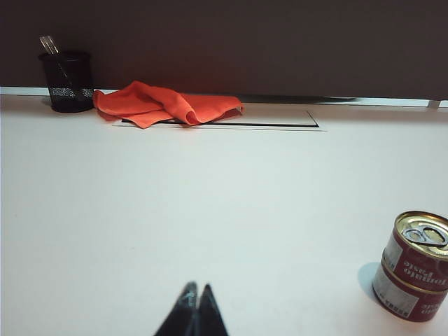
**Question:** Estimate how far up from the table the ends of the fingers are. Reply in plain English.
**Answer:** I'd estimate 6.0in.

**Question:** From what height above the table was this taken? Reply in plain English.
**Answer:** It's 9.2in up.

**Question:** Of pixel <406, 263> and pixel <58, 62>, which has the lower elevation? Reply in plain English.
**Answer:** It's pixel <406, 263>.

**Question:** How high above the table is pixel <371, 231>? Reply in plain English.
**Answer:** It's 0.0in up.

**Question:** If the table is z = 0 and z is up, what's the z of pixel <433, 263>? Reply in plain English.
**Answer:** It's 2.6in up.

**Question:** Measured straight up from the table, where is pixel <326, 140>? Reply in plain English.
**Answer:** Its height is 0.0in.

